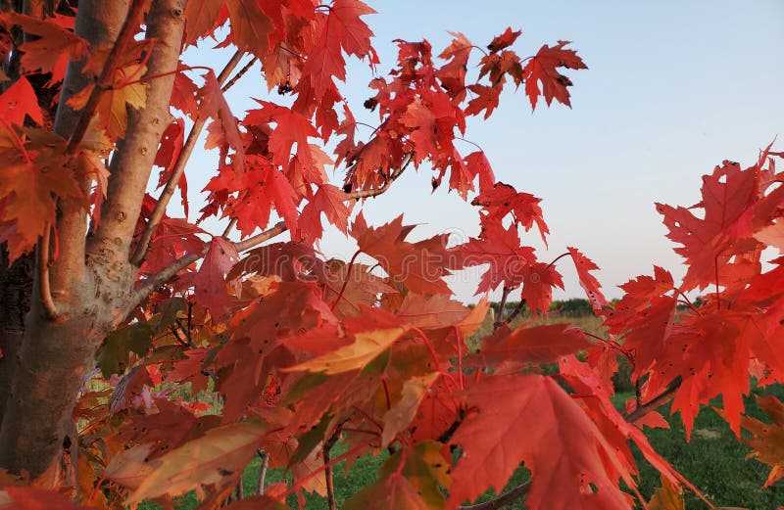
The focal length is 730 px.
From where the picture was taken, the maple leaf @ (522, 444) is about 40.8 cm away.
